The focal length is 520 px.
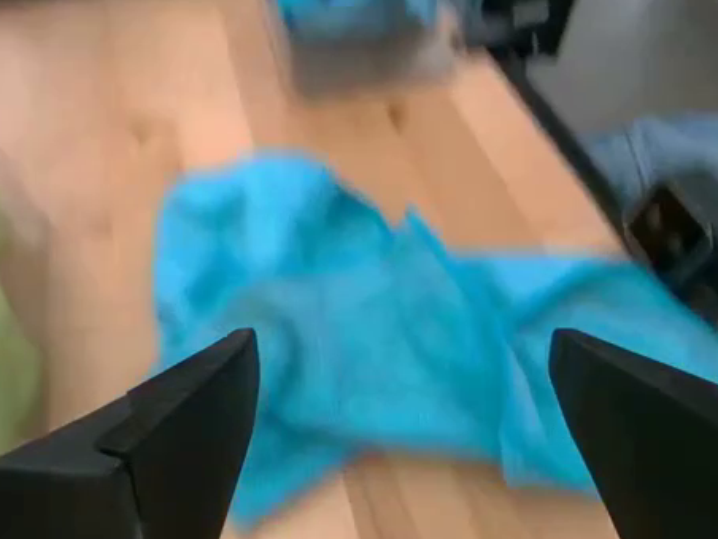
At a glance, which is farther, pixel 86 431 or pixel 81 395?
pixel 81 395

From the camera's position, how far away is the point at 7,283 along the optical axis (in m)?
0.293

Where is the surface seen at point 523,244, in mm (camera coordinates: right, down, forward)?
(94, -15, 296)

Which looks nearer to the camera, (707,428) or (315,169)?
(707,428)

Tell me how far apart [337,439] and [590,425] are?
13.7 cm

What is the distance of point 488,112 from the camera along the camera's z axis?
364mm

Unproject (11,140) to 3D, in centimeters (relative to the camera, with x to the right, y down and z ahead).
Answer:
(-24.8, -9.2, 36.5)

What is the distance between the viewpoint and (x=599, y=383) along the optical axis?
0.088 m

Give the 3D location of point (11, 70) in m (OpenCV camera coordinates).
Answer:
(-0.281, -0.161, 0.414)

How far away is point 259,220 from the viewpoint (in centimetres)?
24.8

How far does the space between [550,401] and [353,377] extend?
0.085 meters

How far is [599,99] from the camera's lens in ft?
4.763

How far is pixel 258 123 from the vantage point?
366mm

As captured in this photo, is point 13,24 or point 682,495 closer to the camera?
point 682,495

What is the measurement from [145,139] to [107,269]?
11.2 cm

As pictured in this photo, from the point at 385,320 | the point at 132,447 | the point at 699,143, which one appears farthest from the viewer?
the point at 699,143

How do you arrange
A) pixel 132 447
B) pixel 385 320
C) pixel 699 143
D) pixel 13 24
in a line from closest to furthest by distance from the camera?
1. pixel 132 447
2. pixel 385 320
3. pixel 13 24
4. pixel 699 143

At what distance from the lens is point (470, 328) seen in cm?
22.3

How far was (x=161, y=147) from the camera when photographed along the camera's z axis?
355 mm

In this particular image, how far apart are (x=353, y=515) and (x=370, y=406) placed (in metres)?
0.049

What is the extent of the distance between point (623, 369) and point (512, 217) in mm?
236

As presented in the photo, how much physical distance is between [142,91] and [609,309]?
35.7 cm

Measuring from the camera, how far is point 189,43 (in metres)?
0.428
